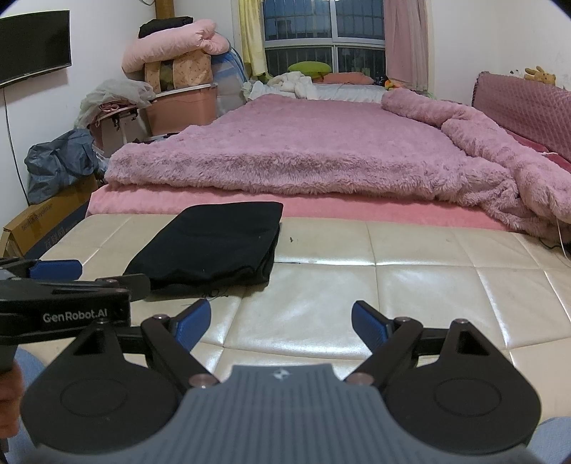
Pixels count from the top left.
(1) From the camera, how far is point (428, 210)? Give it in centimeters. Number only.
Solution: 55.7
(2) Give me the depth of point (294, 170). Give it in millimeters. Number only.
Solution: 609
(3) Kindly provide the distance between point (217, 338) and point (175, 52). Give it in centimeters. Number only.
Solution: 199.7
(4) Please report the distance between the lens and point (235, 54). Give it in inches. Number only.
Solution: 75.0
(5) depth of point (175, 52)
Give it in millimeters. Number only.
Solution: 1472
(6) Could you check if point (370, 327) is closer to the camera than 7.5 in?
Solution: Yes
